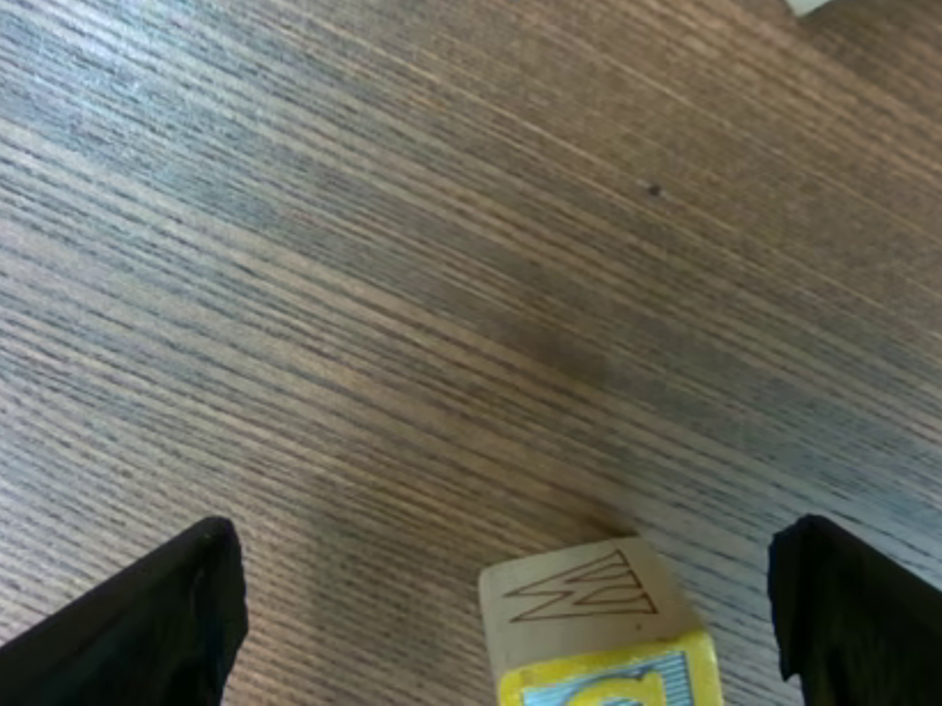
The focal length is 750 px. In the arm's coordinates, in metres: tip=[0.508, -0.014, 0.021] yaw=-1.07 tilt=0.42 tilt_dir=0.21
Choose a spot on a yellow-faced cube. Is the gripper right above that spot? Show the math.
Yellow-faced cube: at (593, 626)
Going straight down, the gripper lands at: (491, 482)
Gap right in the image ≈ 0.012 m
Gap up in the image ≈ -0.013 m
Image right, in the arm's axes = (cos(yaw), sin(yaw)) = (cos(-1.07), sin(-1.07)) = (0.480, -0.877)
Image up, in the arm's axes = (-sin(yaw), cos(yaw)) = (0.877, 0.480)
Move = gap right * image right + gap up * image up = 0.012 * (0.480, -0.877) + (-0.013) * (0.877, 0.480) = (-0.006, -0.017) m
New position = tip + move = (0.508, -0.014) + (-0.006, -0.017) = (0.502, -0.031) m
Distance to move = sqrt((-0.006)^2 + (-0.017)^2) = 0.018 m
Lined up (within 0.02 m)? 0.018 < 0.02, so yes
